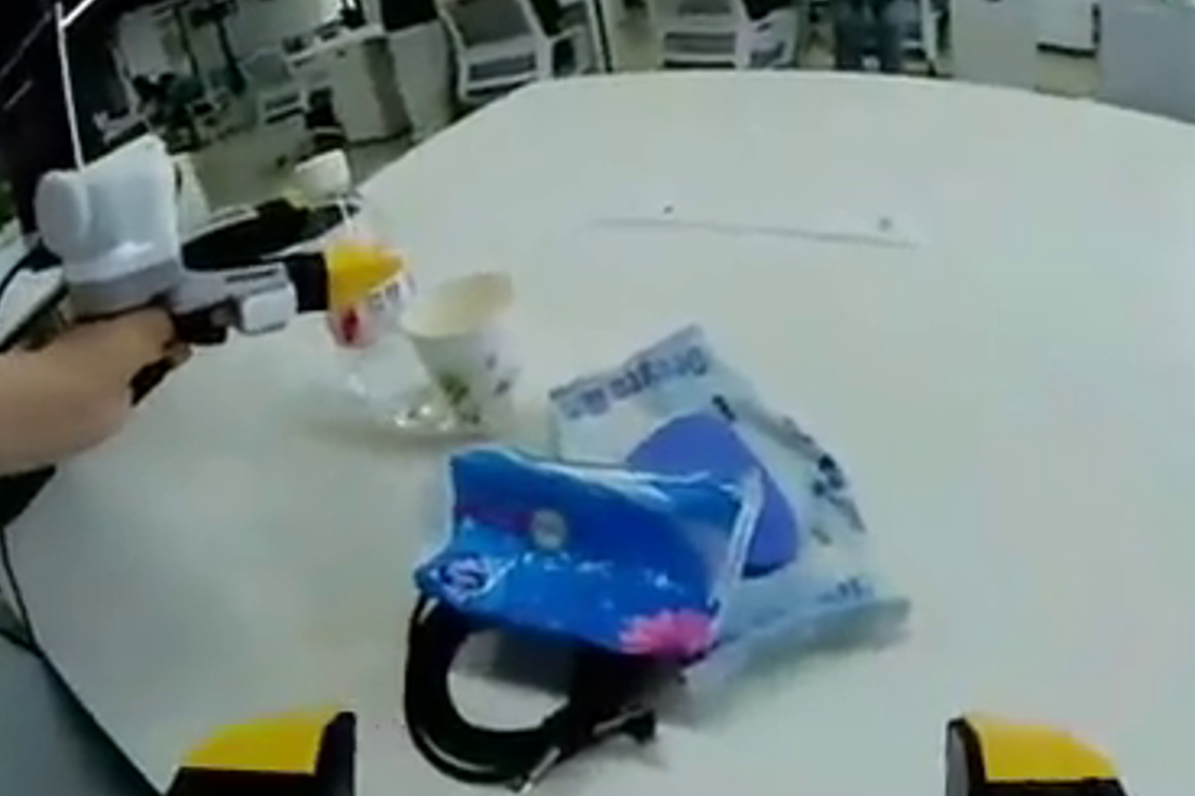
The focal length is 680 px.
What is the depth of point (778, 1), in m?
2.445
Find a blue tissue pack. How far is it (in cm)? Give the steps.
Position in the image: (616, 558)
Edges: (571, 640), (600, 467)
Span in pixels = sqrt((600 - 571)^2 + (640 - 467)^2) = 175 px
True span: about 7.5 cm
Depth = focal length * true span / span in pixels = 680 * 7.5 / 175 = 29.1 cm
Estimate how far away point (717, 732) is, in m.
0.253
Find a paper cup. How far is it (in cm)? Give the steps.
Position in the image: (435, 309)
Edges: (456, 281), (463, 423)
Span in pixels = sqrt((463 - 456)^2 + (423 - 281)^2) = 142 px
True span: about 8.6 cm
Depth = focal length * true span / span in pixels = 680 * 8.6 / 142 = 41.2 cm
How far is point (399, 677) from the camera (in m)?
0.290
